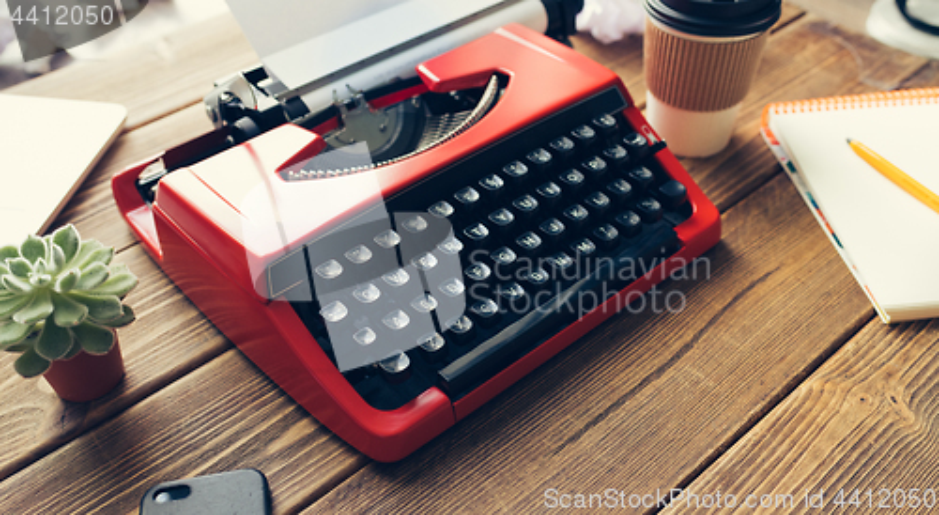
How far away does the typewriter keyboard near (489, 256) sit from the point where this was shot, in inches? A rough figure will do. Approx. 23 in.
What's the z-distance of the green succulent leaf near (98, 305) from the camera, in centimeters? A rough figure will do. Approx. 53 cm.
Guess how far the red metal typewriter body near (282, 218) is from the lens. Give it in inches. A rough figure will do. Approx. 22 in.
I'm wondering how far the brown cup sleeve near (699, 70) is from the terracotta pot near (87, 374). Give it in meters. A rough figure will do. Approx. 0.45 m.
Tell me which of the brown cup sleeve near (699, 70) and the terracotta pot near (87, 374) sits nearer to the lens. The terracotta pot.
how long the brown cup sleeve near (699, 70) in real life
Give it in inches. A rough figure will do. Approx. 3 in.
